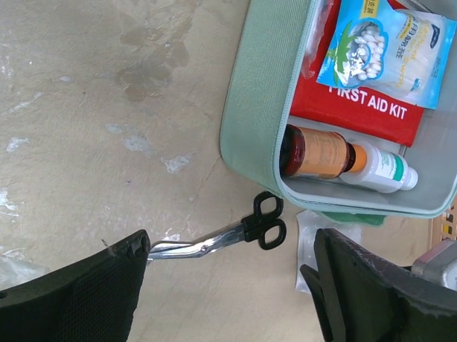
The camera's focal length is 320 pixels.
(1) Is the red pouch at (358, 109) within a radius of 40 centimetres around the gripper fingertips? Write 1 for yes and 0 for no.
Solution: 1
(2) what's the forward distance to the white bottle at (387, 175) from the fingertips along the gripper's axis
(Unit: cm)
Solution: Ignoring sideways offset, the white bottle at (387, 175) is ahead of the fingertips along the gripper's axis by 14.0 centimetres.
